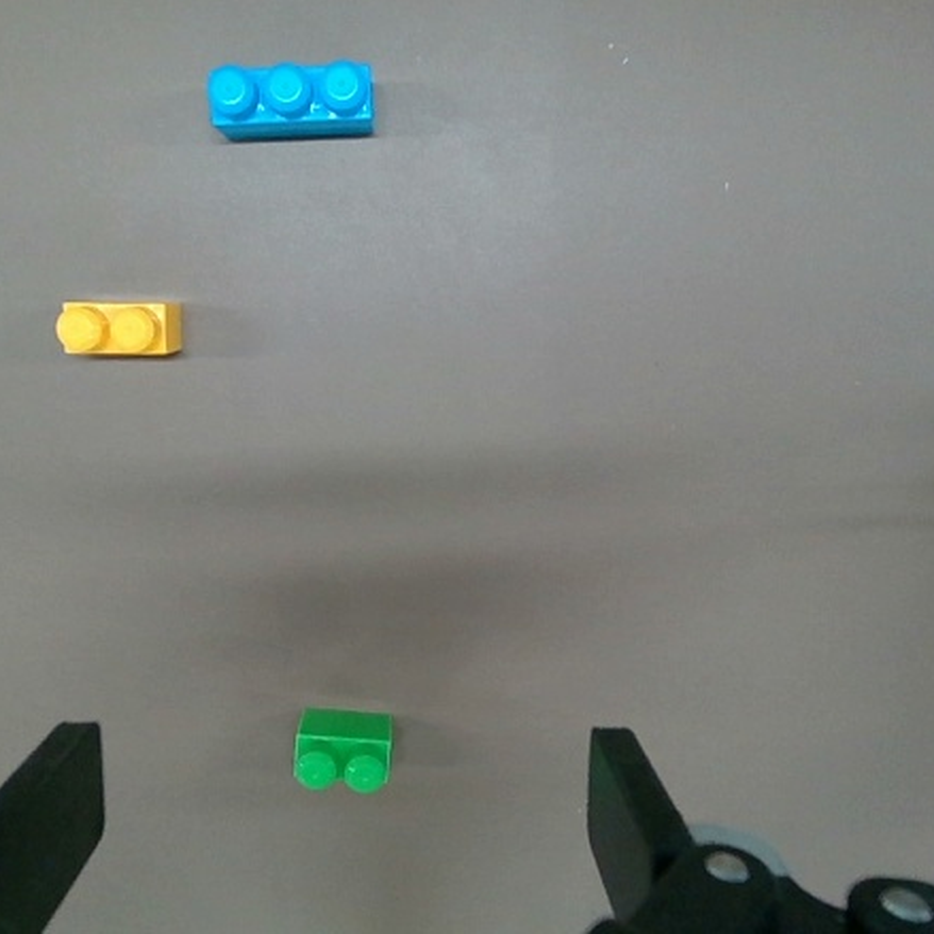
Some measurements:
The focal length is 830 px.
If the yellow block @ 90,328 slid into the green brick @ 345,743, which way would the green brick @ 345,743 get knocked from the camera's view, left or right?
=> right
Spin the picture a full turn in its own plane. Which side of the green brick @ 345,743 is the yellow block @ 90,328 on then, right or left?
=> left
